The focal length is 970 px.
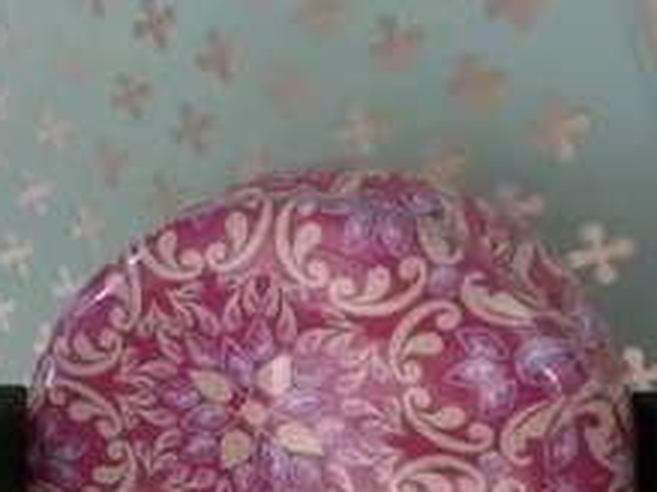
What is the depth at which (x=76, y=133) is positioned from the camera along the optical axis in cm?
15.7

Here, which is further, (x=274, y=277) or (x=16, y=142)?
(x=16, y=142)

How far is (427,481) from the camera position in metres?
0.096

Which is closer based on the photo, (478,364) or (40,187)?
(478,364)

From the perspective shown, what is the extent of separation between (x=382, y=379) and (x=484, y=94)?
52 mm

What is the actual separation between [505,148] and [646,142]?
1.8 centimetres

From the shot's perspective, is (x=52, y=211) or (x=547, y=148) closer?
(x=547, y=148)

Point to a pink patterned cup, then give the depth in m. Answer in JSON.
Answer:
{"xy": [334, 460], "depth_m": 0.098}

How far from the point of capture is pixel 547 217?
133mm

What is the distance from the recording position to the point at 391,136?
0.452 feet

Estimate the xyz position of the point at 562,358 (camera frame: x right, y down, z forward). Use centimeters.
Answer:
(2.2, 1.1, 9.3)

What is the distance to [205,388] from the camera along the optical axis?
9.9cm

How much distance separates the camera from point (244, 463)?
100 mm

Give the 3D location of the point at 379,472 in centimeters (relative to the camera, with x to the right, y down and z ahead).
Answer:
(0.5, 2.2, 9.7)

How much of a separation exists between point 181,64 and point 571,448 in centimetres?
8.5

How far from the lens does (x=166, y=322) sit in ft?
0.324

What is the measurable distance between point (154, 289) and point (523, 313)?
3.7 centimetres

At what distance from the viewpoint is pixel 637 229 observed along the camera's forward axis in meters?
0.129
